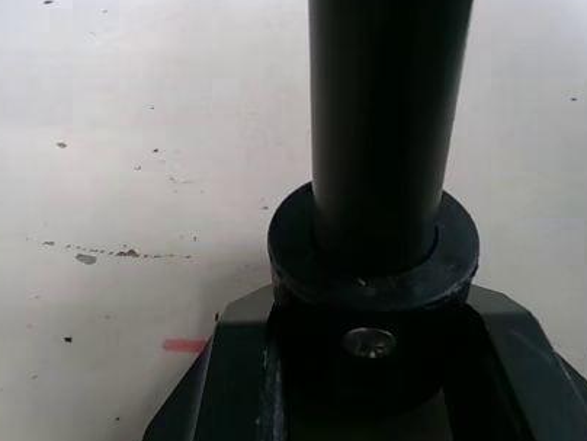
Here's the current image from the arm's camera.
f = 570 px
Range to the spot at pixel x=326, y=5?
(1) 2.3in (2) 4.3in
(1)

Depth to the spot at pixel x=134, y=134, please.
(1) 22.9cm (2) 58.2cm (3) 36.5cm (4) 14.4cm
(4)

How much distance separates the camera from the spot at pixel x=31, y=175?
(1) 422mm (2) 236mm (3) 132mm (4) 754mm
(3)

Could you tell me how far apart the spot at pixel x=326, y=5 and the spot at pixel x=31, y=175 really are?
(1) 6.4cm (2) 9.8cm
(2)

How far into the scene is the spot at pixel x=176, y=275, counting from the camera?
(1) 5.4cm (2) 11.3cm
(2)

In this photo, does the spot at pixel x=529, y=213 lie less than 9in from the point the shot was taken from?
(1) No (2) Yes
(2)

